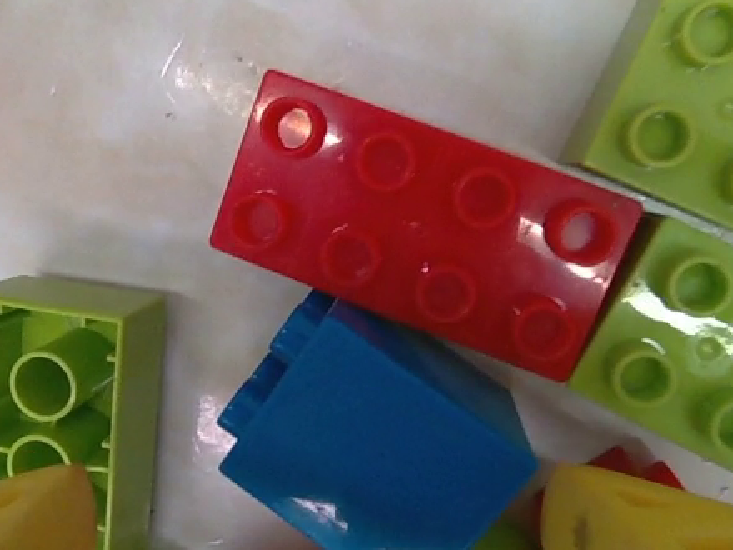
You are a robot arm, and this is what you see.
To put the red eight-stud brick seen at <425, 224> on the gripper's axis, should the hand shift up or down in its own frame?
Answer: Move up.
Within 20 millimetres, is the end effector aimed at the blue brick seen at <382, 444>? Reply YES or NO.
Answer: YES.
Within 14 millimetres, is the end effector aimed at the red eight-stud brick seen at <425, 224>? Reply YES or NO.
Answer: NO.
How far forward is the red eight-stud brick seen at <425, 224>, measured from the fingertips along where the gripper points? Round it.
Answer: 1 inch.
